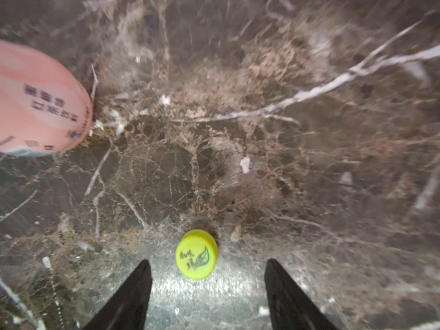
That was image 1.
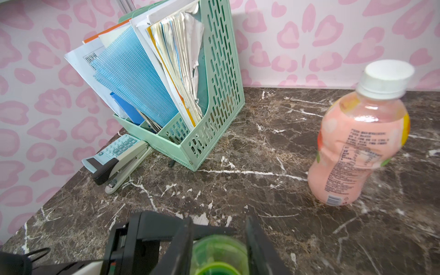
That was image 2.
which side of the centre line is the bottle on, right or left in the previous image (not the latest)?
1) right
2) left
2
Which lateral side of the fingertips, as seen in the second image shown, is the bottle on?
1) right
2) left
1
